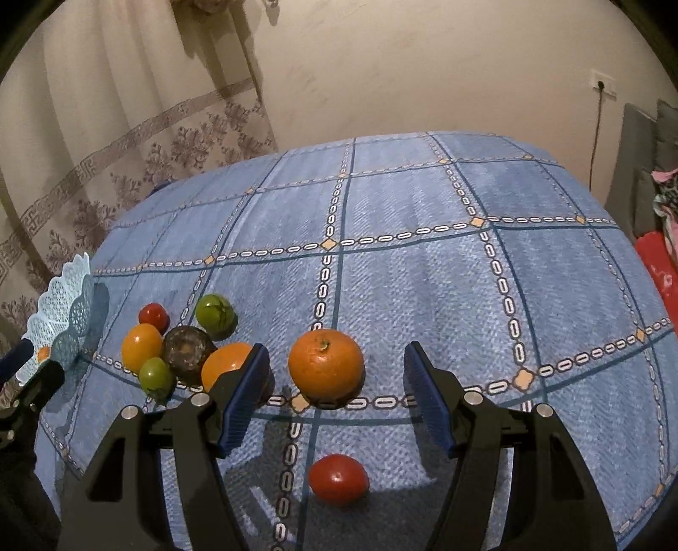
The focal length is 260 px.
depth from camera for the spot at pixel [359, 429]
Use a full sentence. The depth of the spot at pixel [359, 429] is 120mm.
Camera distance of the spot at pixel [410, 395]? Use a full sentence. From where the picture was taken, the spot at pixel [410, 395] is about 125mm away.
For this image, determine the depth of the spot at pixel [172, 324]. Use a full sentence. The spot at pixel [172, 324] lies at roughly 197mm from the camera.
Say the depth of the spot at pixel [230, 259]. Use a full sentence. Measured from the camera, the spot at pixel [230, 259] is 235mm away.
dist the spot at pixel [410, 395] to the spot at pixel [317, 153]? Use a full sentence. The actual distance between the spot at pixel [410, 395] and the spot at pixel [317, 153] is close to 378mm.
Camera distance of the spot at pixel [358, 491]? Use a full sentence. Measured from the camera, the spot at pixel [358, 491] is 86mm away.
